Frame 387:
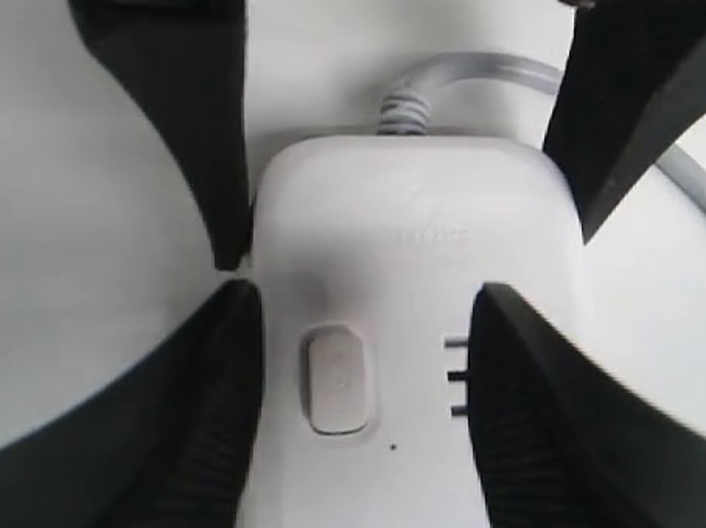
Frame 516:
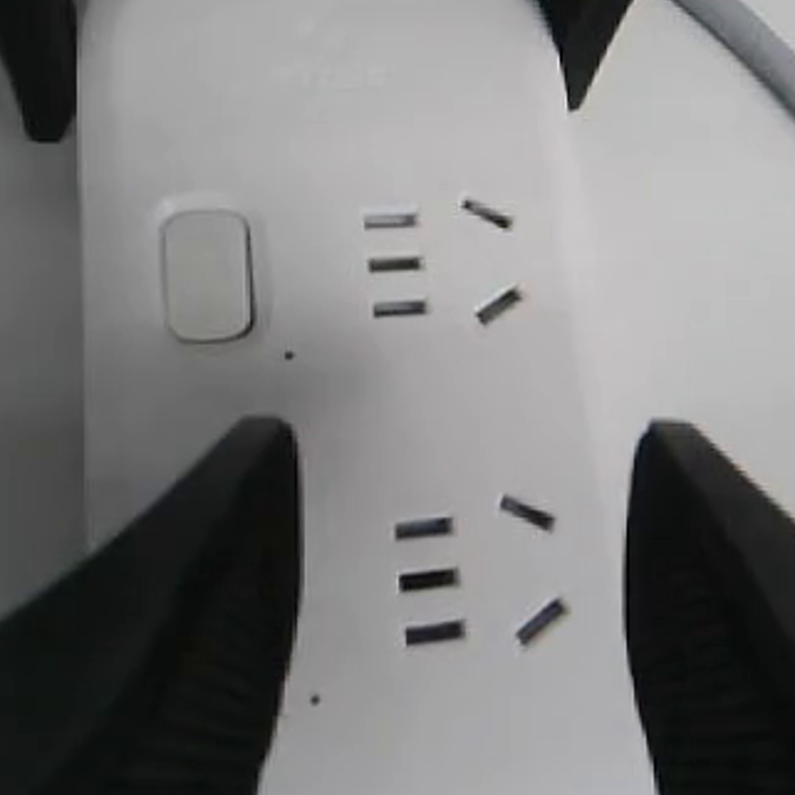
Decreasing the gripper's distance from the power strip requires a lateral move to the left.
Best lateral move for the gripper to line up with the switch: left.
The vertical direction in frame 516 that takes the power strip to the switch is down.
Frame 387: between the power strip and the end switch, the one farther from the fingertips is the power strip.
